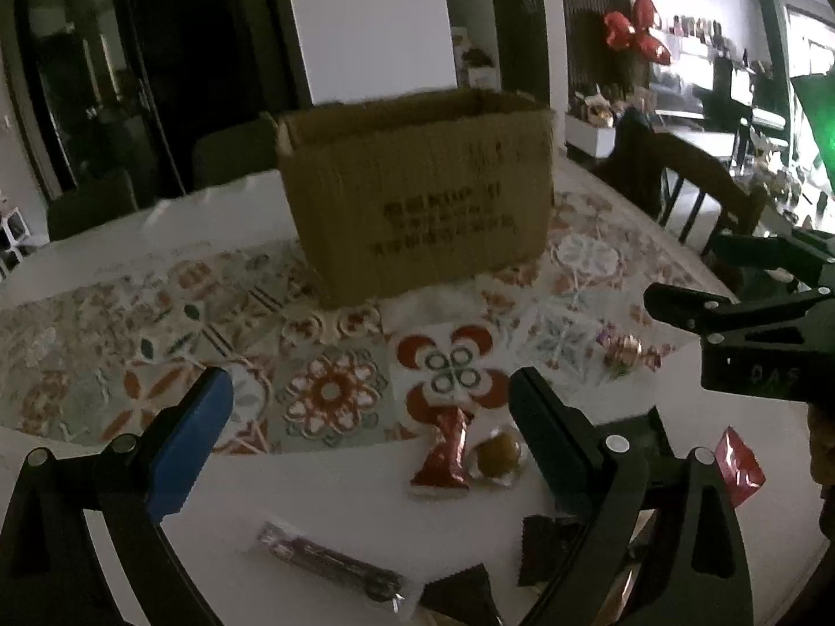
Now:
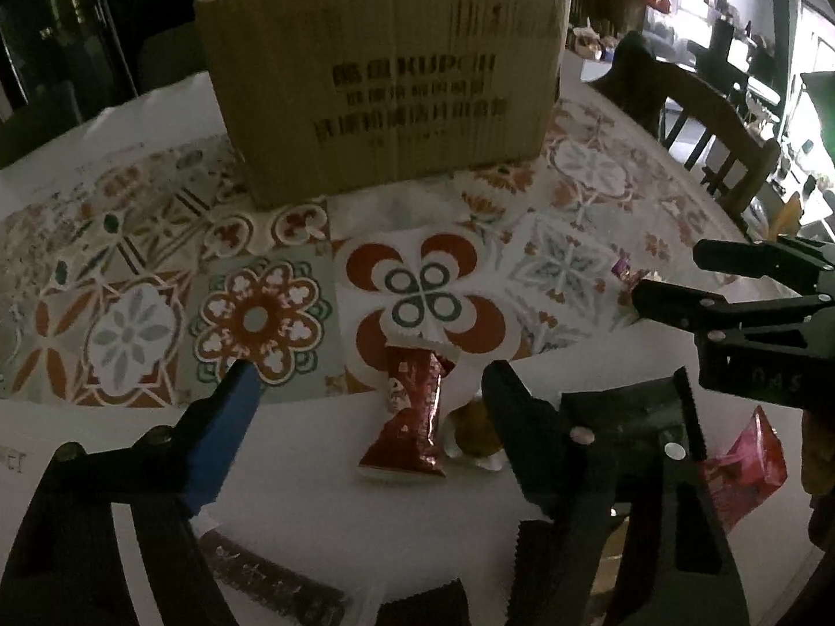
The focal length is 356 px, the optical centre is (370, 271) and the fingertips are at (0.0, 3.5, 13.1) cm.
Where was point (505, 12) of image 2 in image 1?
[505, 148]
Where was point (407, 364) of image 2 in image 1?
[442, 416]
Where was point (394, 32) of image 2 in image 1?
[425, 175]
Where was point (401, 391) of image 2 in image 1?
[439, 432]
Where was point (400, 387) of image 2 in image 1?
[438, 430]
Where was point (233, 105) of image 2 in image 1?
[308, 233]
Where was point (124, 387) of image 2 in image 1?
[222, 440]
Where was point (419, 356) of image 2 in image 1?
[451, 410]
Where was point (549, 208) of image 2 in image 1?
[550, 296]
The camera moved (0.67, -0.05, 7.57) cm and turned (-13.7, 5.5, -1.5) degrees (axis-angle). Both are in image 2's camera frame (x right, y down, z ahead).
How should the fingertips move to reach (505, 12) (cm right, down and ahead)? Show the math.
Match in image 1: (505, 148)
Lens distortion: too large to triangulate
Depth by eye ≈ 15.7 cm
Right of the camera ≈ 8.0 cm
Down from the camera ≈ -15.2 cm
From the fingertips = (right, down, depth) − fingertips = (8.0, -15.2, 15.7) − (0.0, 3.5, 13.1) = (8.0, -18.7, 2.6) cm
Would the fingertips close on that exact spot? no
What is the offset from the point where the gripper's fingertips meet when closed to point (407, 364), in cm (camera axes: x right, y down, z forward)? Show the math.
Match in image 1: (442, 416)
Lens distortion: too large to triangulate
Depth by eye ≈ 14.4 cm
Right of the camera = (x − centre x) × depth / focal length = (407 − 370) × 14.4 / 356 = 1.5 cm
Down from the camera = (y − centre y) × depth / focal length = (364 − 271) × 14.4 / 356 = 3.8 cm
From the fingertips = (right, down, depth) − fingertips = (1.5, 3.8, 14.4) − (0.0, 3.5, 13.1) = (1.5, 0.3, 1.3) cm
Would the fingertips close on that exact spot? maybe
